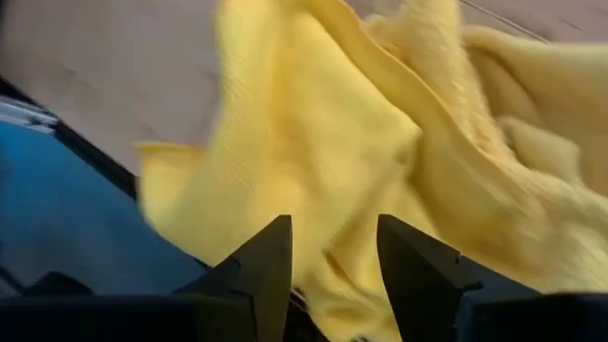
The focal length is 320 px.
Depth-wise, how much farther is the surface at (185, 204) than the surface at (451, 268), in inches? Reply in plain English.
The distance from the camera to the surface at (185, 204) exceeds that to the surface at (451, 268) by 3.7in.
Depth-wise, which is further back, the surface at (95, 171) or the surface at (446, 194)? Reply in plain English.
Ranking the surface at (95, 171) and the surface at (446, 194) by depth, the farther comes out as the surface at (95, 171).
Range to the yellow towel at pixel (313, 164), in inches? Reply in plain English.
The picture puts the yellow towel at pixel (313, 164) at a depth of 6.2in.
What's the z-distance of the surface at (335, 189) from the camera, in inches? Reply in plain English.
In camera coordinates, the surface at (335, 189) has a depth of 6.1in.
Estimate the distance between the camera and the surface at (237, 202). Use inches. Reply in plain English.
The camera's distance to the surface at (237, 202) comes out to 6.2in.
